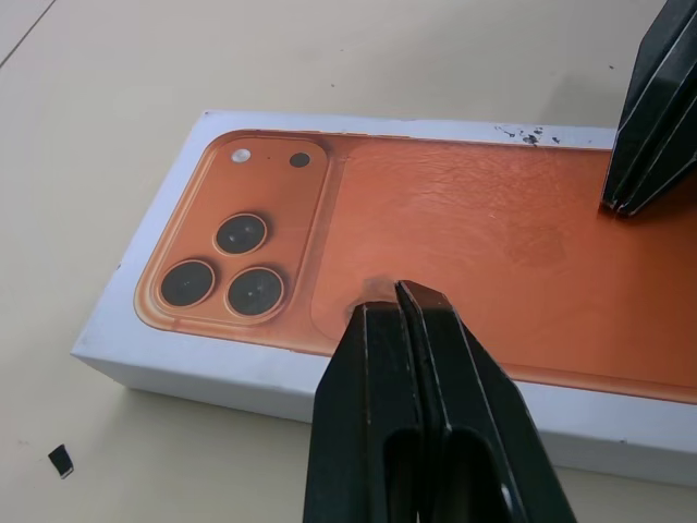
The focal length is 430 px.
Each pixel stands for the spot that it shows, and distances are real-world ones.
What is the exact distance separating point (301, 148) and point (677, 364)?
0.367 feet

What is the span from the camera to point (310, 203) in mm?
124

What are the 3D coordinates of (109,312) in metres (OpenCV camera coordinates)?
(-0.061, 0.013, 0.108)

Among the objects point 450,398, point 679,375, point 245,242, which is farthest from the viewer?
point 245,242

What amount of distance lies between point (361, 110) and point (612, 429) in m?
0.137

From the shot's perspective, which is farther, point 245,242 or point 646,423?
point 245,242

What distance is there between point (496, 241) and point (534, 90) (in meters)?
0.093

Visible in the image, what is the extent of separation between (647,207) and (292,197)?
0.094 m

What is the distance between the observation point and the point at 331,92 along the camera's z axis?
0.178 m

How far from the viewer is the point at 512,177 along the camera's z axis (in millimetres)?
120

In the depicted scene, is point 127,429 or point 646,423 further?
point 127,429

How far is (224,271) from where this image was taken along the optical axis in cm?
11.3

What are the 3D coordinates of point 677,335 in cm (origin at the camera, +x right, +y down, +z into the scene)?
(7.1, 1.6, 9.1)

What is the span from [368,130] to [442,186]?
0.111 feet

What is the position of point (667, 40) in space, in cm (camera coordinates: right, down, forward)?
(7.8, -5.4, 10.3)

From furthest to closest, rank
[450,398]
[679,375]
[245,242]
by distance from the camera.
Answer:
[245,242] → [679,375] → [450,398]

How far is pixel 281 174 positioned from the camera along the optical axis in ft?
0.430

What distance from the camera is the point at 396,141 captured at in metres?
0.134

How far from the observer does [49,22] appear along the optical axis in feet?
0.770

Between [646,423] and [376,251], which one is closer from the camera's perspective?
[646,423]

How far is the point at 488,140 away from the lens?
13.0 centimetres

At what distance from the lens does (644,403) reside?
0.084 metres
